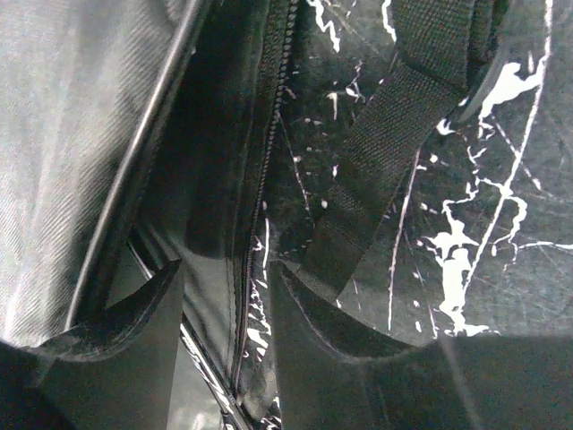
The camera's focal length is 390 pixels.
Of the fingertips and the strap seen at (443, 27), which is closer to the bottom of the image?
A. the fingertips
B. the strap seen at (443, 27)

A. the fingertips

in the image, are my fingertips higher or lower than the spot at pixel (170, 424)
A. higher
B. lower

A. higher

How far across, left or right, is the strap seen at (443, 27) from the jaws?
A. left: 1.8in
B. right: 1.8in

B. right: 1.8in

